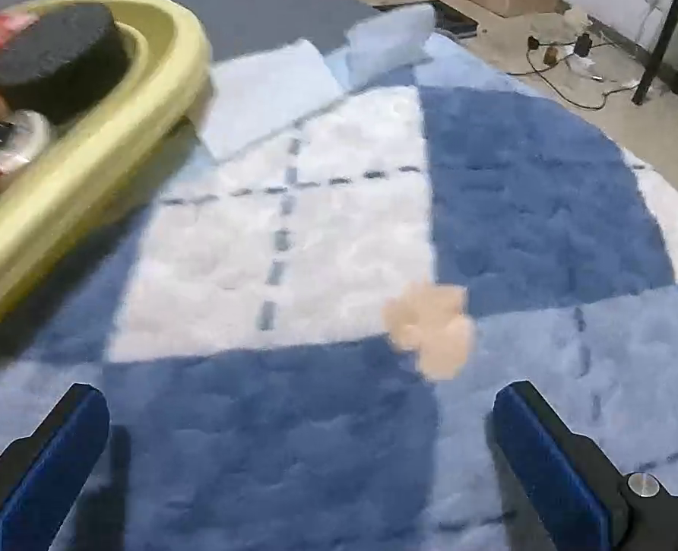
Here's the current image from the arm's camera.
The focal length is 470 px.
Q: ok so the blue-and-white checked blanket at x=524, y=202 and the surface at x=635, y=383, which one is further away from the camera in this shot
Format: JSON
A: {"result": "blue-and-white checked blanket at x=524, y=202"}
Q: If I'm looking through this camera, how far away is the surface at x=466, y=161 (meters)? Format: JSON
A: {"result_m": 0.178}
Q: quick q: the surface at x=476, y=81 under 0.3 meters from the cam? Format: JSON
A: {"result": true}
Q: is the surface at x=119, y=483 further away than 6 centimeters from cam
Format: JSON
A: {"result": true}
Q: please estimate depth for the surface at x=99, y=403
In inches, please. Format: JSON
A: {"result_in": 3.9}
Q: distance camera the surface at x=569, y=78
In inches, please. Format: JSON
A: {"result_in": 46.5}
